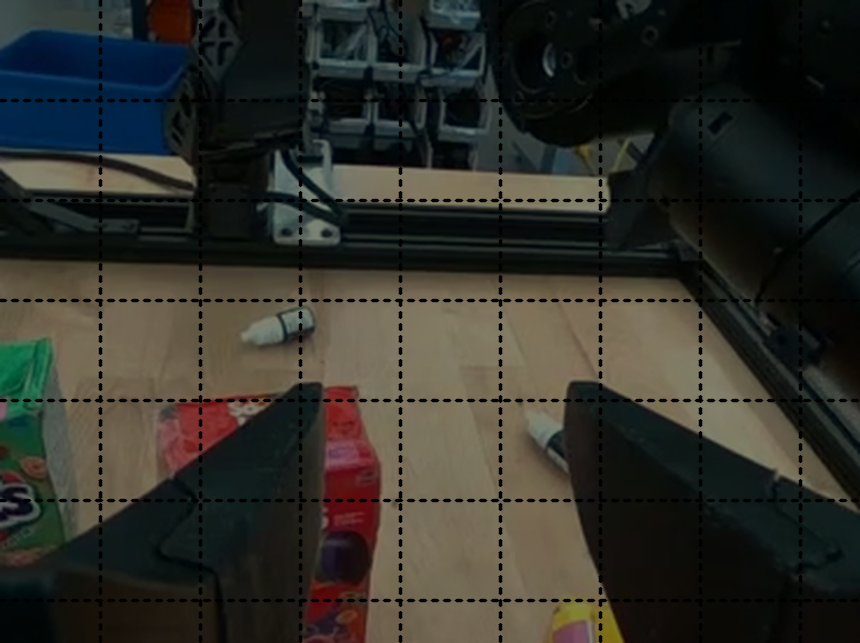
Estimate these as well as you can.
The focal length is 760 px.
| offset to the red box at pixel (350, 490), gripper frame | Left: 0.02m, down: 0.10m, forward: 0.12m |
